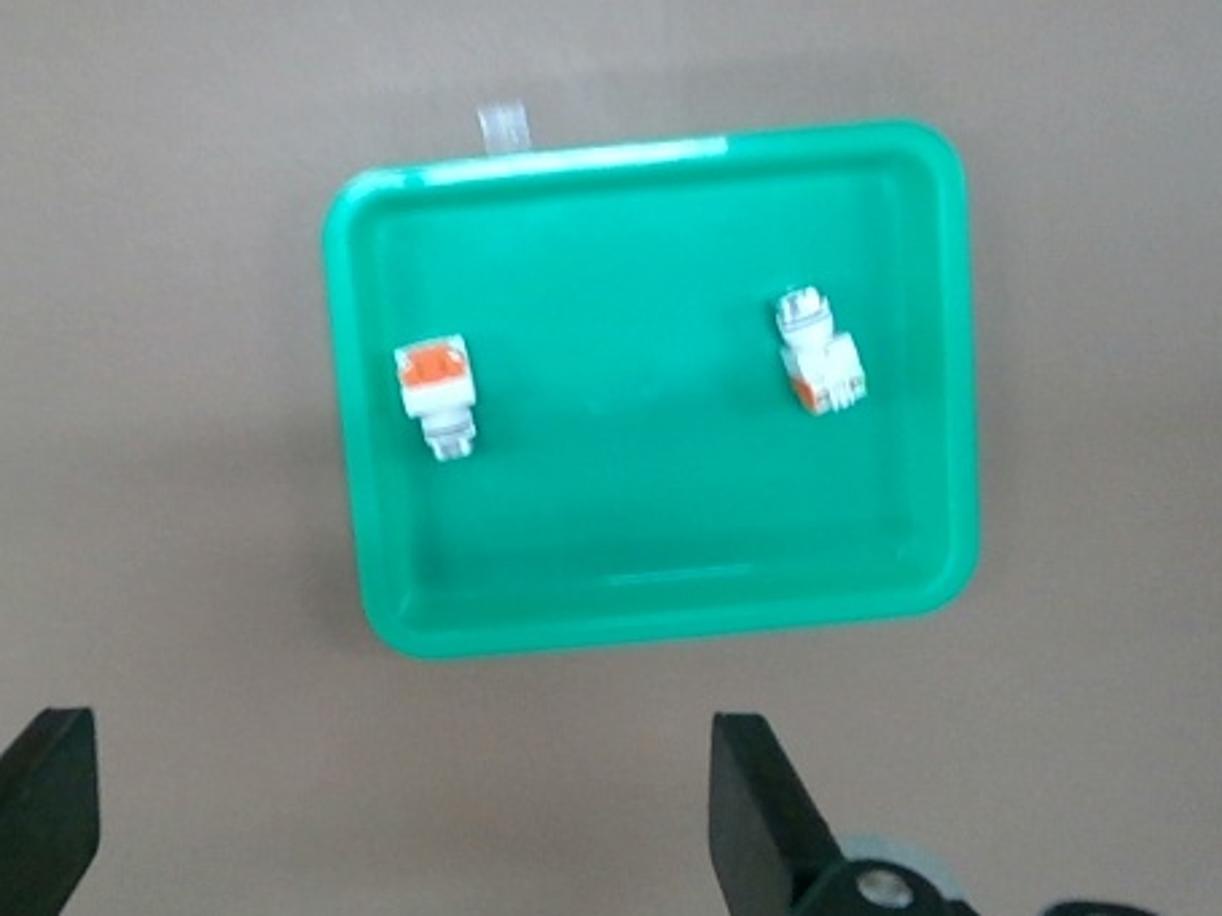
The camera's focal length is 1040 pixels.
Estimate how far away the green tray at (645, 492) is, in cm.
55.2
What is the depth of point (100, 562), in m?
0.597
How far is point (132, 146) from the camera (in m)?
0.559
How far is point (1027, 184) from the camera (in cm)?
55.9
